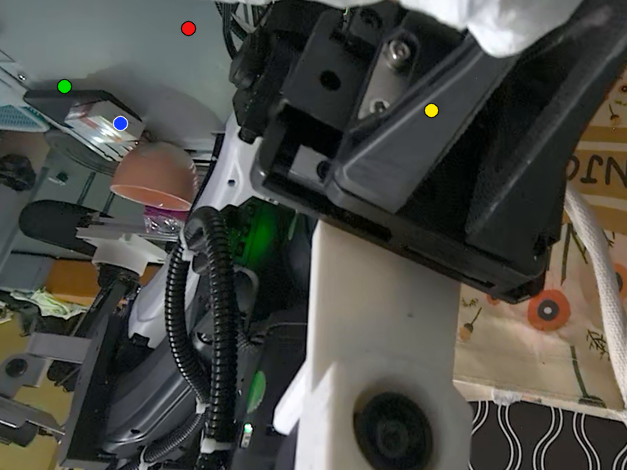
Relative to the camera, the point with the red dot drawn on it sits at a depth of 0.588 metres.
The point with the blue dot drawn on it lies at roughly 0.783 metres from the camera.
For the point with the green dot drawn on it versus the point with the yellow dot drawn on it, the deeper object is the point with the green dot drawn on it.
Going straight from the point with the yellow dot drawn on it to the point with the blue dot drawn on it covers 0.731 metres.
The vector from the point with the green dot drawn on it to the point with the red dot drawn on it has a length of 0.287 metres.
